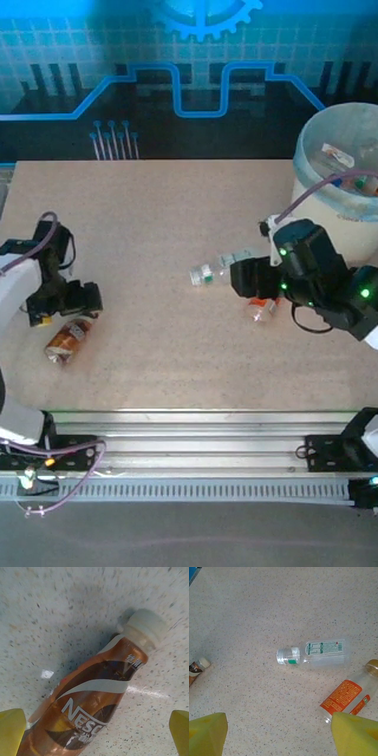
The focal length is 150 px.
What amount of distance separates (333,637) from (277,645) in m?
0.147

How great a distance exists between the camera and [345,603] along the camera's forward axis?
42.7cm

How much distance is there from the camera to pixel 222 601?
1.775 feet

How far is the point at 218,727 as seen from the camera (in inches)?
3.10

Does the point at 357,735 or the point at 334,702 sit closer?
the point at 357,735

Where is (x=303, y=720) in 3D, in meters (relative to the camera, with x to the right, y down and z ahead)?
(0.044, 0.130, 0.338)

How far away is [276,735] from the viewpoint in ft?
1.106

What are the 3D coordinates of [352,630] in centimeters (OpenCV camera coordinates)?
(17.2, -7.9, 39.4)

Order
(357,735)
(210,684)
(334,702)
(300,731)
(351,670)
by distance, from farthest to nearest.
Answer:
(210,684), (351,670), (300,731), (334,702), (357,735)

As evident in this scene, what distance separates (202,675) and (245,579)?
37.7 centimetres

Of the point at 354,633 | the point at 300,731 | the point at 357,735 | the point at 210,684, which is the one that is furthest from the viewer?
the point at 210,684

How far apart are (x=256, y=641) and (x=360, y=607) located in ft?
0.966

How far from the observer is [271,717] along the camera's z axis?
0.355 metres

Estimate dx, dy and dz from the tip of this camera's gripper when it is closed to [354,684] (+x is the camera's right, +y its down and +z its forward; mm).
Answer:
(135, 7, 199)

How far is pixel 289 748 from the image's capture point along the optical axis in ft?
1.058

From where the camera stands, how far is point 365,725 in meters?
0.072

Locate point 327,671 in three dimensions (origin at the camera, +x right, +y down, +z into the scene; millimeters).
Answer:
(102, 24, 368)

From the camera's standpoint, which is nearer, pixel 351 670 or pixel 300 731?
pixel 300 731

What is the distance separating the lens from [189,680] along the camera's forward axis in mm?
410

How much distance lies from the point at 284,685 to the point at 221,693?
0.173 m

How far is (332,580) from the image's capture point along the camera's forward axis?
1.531 feet

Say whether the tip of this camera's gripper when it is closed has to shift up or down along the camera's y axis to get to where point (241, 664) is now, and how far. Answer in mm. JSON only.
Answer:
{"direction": "up", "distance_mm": 27}

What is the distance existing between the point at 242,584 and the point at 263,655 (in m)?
0.309

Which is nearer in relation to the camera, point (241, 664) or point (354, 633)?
point (354, 633)

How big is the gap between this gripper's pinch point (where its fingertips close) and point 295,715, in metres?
0.268

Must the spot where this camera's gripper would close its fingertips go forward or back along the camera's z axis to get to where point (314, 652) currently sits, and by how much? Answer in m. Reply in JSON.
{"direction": "forward", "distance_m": 0.235}

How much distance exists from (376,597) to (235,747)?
514 millimetres
